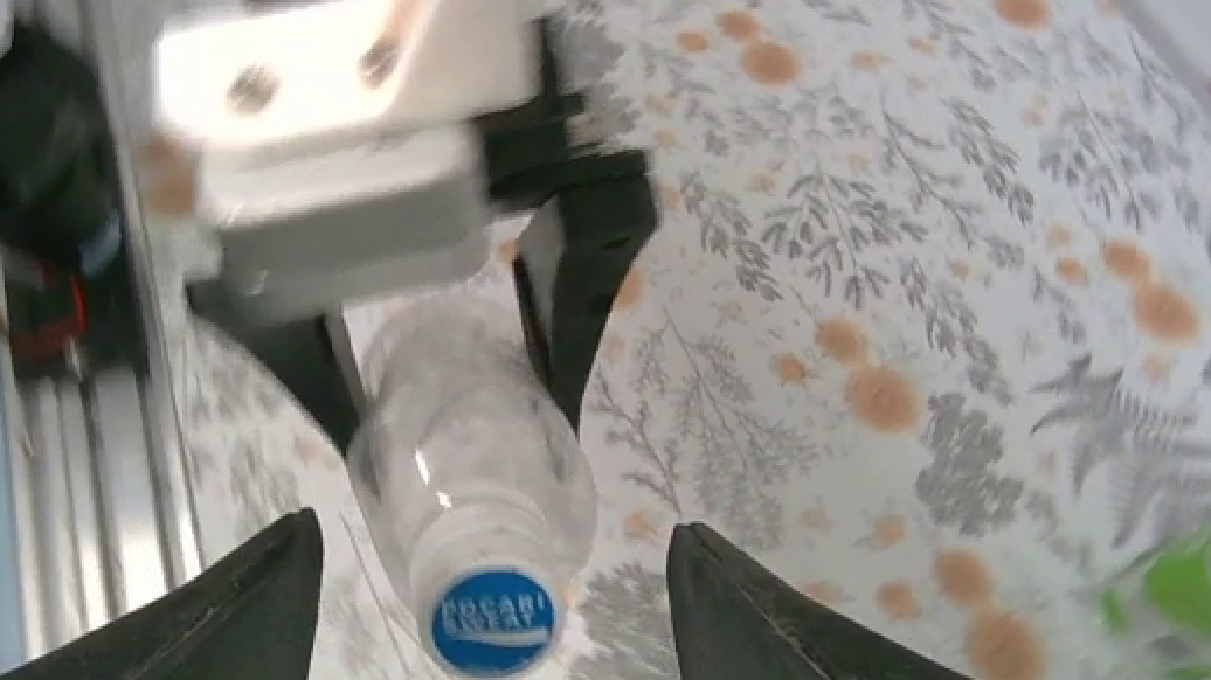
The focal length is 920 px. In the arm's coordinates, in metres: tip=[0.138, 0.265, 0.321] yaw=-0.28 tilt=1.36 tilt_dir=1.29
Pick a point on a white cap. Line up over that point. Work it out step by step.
White cap: at (487, 587)
Spot straight below the gripper: (492, 593)
Error right in the image ≈ -0.002 m
Error up in the image ≈ 0.002 m
Image right, in the arm's axes = (cos(yaw), sin(yaw)) = (cos(-0.28), sin(-0.28)) = (0.961, -0.276)
Image up, in the arm's axes = (-sin(yaw), cos(yaw)) = (0.276, 0.961)
Move = error right × image right + error up × image up = -0.002 × (0.961, -0.276) + 0.002 × (0.276, 0.961) = (-0.001, 0.002) m
Goal = tip + move = (0.138, 0.265) + (-0.001, 0.002) = (0.137, 0.267) m
Length of the move = √((-0.001)² + 0.002²) = 0.002 m
Lined up to begin with (within 0.02 m)? 0.002 < 0.02, so yes
